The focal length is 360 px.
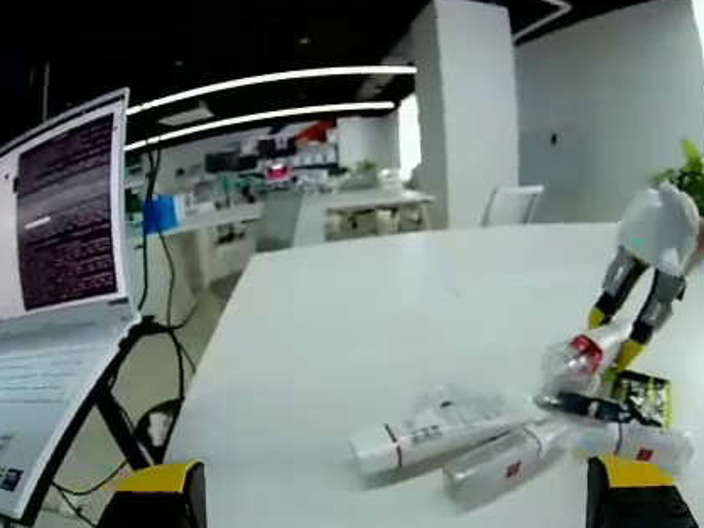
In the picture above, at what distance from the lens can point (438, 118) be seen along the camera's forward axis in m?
2.698

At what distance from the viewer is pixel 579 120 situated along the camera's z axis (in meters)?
2.449

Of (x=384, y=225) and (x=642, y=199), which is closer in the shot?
(x=642, y=199)

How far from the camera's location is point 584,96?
2319 mm

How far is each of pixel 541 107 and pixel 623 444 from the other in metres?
3.557

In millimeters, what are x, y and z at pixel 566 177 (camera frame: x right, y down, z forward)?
(1899, -842, 2748)

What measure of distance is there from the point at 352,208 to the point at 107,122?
216.2 cm

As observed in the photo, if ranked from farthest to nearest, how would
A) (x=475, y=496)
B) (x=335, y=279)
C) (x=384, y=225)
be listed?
(x=384, y=225) > (x=335, y=279) > (x=475, y=496)

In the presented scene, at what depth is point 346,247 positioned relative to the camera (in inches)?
42.84

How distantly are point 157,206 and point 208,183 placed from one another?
3.088m

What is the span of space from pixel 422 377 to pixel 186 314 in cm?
268.3

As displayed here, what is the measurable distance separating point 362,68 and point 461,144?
7.721ft

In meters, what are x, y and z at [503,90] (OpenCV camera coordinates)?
(1.212, -1.494, 2.537)

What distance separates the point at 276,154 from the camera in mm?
5035

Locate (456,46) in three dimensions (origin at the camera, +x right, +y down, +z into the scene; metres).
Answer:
(0.776, -1.773, 2.386)

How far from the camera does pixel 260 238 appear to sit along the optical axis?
2208mm

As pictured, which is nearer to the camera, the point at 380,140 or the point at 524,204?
the point at 524,204

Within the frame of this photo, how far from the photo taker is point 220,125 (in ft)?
16.854

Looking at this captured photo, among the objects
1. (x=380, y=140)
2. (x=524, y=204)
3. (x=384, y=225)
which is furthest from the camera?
(x=380, y=140)

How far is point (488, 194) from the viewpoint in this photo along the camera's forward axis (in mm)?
2823

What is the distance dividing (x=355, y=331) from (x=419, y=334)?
0.097 meters

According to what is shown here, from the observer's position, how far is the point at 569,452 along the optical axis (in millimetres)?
241
